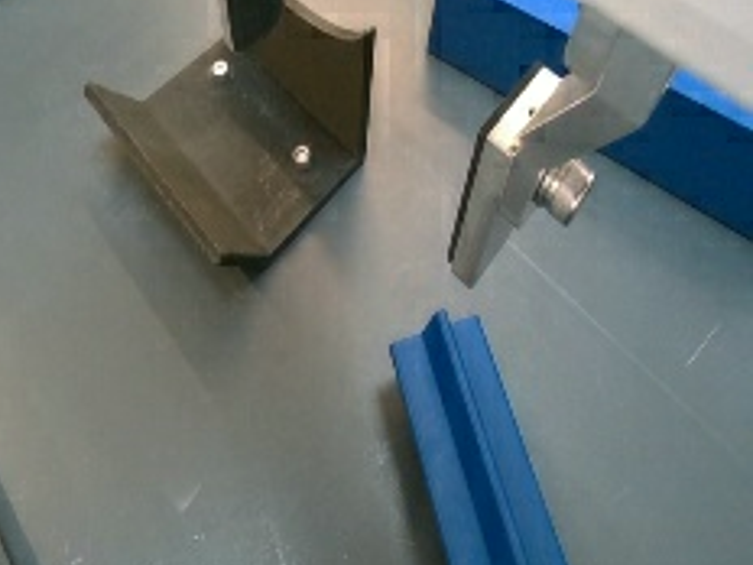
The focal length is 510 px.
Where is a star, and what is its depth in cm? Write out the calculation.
Pixel: (491, 472)
Opposite edges: (434, 500), (529, 468)
Span in the image = √((529 - 434)² + (500 - 468)²) = 100 px
Physical span ≈ 4.0 cm
Depth = focal length · physical span / span in the image = 510 · 4.0 / 100 = 20.4 cm
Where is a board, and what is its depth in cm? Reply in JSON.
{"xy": [530, 21], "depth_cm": 28.9}
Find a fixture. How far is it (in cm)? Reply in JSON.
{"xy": [254, 134], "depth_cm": 30.3}
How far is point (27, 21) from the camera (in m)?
0.357
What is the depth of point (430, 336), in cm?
22.0
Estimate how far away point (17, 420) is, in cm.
23.5
